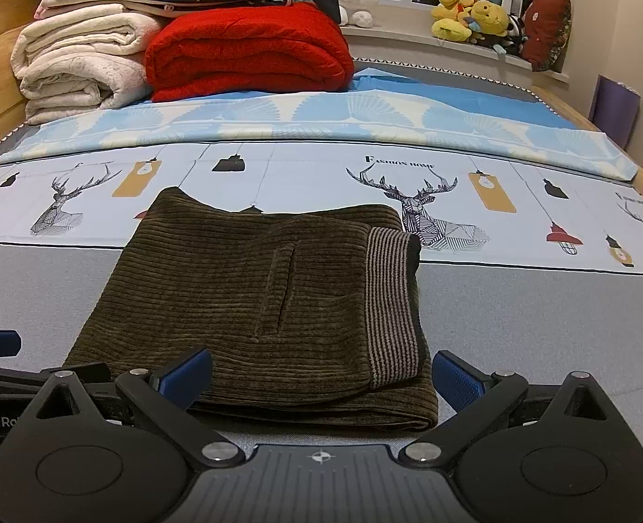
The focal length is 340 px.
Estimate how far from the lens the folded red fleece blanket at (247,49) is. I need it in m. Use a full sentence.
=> In camera coordinates, the folded red fleece blanket at (247,49) has a depth of 0.755 m.
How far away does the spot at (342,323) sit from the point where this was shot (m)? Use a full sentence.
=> The spot at (342,323) has a depth from the camera of 0.269 m.
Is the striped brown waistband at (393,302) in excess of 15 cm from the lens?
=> yes
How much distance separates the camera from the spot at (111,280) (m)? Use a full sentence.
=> Measured from the camera, the spot at (111,280) is 0.314 m away.
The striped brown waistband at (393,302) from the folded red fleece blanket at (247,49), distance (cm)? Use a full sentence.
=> The straight-line distance between the striped brown waistband at (393,302) and the folded red fleece blanket at (247,49) is 80.0 cm.
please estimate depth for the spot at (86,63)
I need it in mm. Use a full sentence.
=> The spot at (86,63) has a depth from the camera of 723 mm.
